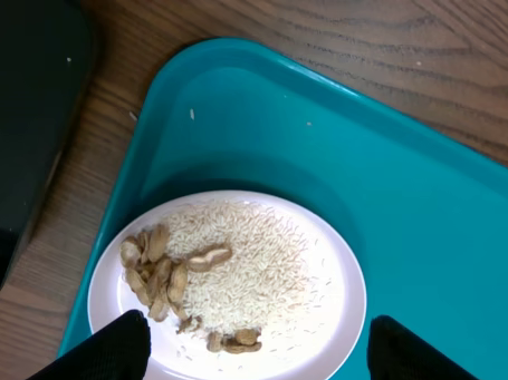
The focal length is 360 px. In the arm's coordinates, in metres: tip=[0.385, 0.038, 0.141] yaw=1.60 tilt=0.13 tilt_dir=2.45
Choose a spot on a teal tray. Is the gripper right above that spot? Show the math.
Teal tray: pixel (486, 255)
Going straight down, the gripper lands at: (239, 175)
Gap right in the image ≈ 0.180 m
Gap up in the image ≈ -0.063 m
Image right, in the arm's axes = (cos(yaw), sin(yaw)) = (cos(1.60), sin(1.60)) = (-0.029, 1.000)
Image up, in the arm's axes = (-sin(yaw), cos(yaw)) = (-1.000, -0.029)
Move = gap right * image right + gap up * image up = 0.180 * (-0.029, 1.000) + (-0.063) * (-1.000, -0.029) = (0.058, 0.182) m
Goal = tip + move = (0.385, 0.038) + (0.058, 0.182) = (0.443, 0.220) m
Distance to move = sqrt(0.058^2 + 0.182^2) = 0.191 m
Lined up (within 0.02 m)? 0.191 >= 0.02, so no
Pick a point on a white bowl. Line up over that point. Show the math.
White bowl: pixel (275, 373)
Going straight down, the gripper lands at: (239, 175)
Gap right in the image ≈ 0.026 m
Gap up in the image ≈ -0.161 m
Image right, in the arm's axes = (cos(yaw), sin(yaw)) = (cos(1.60), sin(1.60)) = (-0.029, 1.000)
Image up, in the arm's axes = (-sin(yaw), cos(yaw)) = (-1.000, -0.029)
Move = gap right * image right + gap up * image up = 0.026 * (-0.029, 1.000) + (-0.161) * (-1.000, -0.029) = (0.160, 0.031) m
Goal = tip + move = (0.385, 0.038) + (0.160, 0.031) = (0.545, 0.069) m
Distance to move = sqrt(0.160^2 + 0.031^2) = 0.163 m
Lined up before the move (within 0.02 m)? 0.163 >= 0.02, so no
